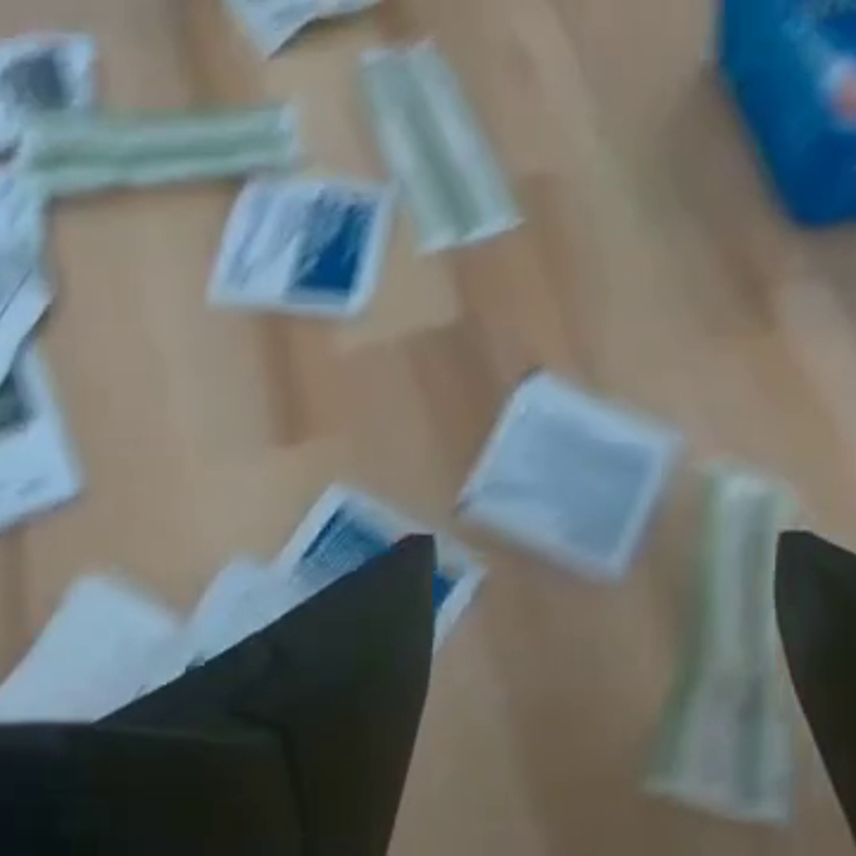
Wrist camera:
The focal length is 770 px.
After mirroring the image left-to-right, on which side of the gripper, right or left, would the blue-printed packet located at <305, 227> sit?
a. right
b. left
a
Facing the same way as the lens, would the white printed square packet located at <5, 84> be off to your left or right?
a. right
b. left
b
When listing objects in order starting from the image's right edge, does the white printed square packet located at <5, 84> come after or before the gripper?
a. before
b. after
b
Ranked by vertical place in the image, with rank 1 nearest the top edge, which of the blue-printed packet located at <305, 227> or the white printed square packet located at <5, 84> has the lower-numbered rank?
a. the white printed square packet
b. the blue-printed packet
a
